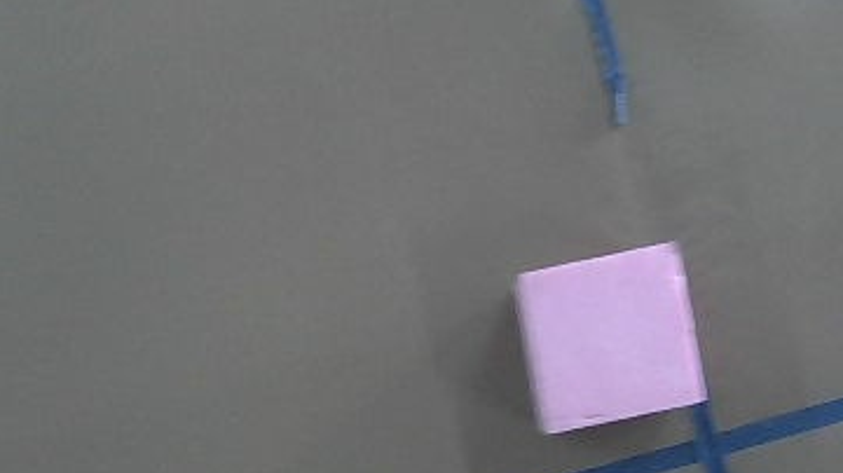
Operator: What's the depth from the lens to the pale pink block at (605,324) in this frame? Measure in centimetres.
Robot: I'd say 39.2 cm.
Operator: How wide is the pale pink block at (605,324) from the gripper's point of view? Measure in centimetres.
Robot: Maybe 6.1 cm.
